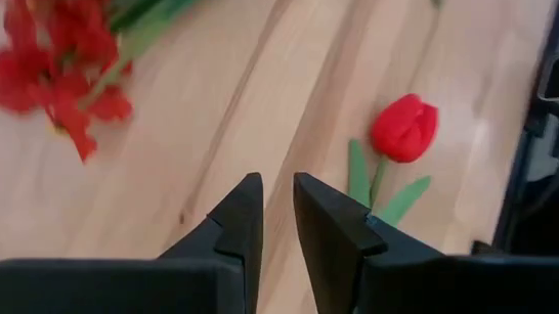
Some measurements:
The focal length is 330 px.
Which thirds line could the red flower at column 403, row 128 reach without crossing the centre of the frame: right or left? right
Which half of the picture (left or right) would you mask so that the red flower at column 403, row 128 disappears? right
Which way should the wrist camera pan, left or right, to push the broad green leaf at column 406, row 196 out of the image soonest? left
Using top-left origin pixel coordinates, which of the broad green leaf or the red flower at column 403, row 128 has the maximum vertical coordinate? the broad green leaf
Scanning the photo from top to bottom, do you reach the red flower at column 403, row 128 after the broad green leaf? no
